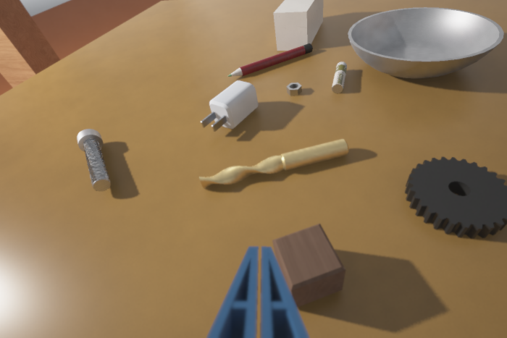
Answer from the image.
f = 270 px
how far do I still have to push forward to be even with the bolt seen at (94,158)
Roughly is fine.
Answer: 13 centimetres ahead.
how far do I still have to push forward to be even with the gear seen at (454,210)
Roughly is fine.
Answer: 5 centimetres ahead.
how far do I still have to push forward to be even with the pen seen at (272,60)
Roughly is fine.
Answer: 24 centimetres ahead.
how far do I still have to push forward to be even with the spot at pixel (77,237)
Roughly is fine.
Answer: 8 centimetres ahead.
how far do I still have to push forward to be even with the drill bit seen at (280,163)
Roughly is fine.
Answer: 10 centimetres ahead.
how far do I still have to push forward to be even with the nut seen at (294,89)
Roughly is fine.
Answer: 18 centimetres ahead.
